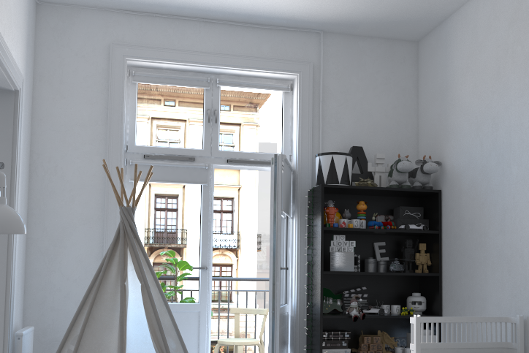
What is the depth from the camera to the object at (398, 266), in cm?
474.8
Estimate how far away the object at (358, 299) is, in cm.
477.8
